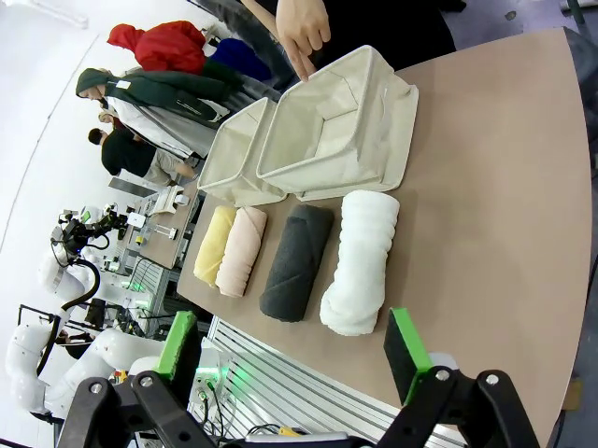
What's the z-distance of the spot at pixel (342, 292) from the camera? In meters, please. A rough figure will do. 0.45 m.
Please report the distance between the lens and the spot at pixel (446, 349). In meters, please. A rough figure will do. 0.38 m.
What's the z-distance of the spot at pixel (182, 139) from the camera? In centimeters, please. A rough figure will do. 226 cm.
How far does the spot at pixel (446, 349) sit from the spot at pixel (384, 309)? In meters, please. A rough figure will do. 0.12 m.
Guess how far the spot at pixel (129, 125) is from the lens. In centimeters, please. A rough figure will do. 218 cm.
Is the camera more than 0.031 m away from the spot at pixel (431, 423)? Yes.
